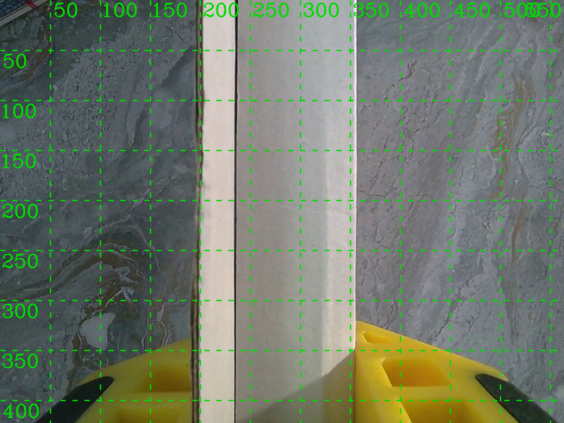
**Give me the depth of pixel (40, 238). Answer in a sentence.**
Seen from the camera, pixel (40, 238) lies at a depth of 20.0 cm.

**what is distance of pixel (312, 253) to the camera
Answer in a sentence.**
Looking through the camera, pixel (312, 253) is about 6.9 cm away.

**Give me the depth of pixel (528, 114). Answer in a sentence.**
The distance from the camera to pixel (528, 114) comes out to 20.7 cm.

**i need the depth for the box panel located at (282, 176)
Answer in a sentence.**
Looking through the camera, the box panel located at (282, 176) is about 6.8 cm away.

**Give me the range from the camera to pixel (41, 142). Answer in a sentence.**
Pixel (41, 142) is at a depth of 20.2 cm.

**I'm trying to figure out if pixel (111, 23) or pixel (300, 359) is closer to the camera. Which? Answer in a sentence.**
Checking pixel (111, 23) against pixel (300, 359), the one with less depth is pixel (300, 359).

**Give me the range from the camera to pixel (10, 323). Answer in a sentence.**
Seen from the camera, pixel (10, 323) lies at a depth of 19.7 cm.

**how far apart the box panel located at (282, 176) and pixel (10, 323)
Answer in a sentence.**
A straight line from the box panel located at (282, 176) to pixel (10, 323) would be 21.7 cm long.

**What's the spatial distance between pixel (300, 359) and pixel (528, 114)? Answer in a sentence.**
As the crow flies, pixel (300, 359) to pixel (528, 114) is 21.8 cm.

